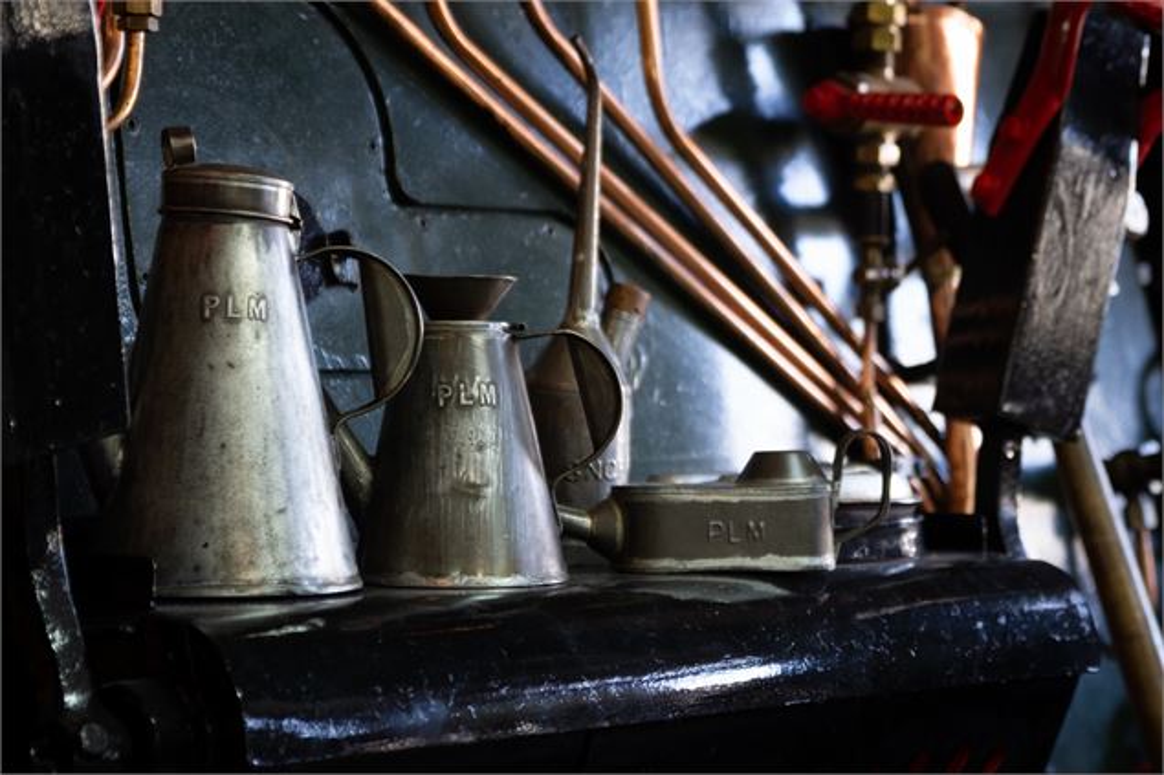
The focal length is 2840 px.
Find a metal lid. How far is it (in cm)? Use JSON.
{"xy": [220, 185], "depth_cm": 190.6}
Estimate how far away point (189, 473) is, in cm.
186.6
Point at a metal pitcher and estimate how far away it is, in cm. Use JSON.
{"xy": [235, 398], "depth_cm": 188.5}
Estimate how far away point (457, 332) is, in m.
2.029
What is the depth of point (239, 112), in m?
2.416
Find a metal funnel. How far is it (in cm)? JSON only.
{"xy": [461, 295], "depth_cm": 205.0}
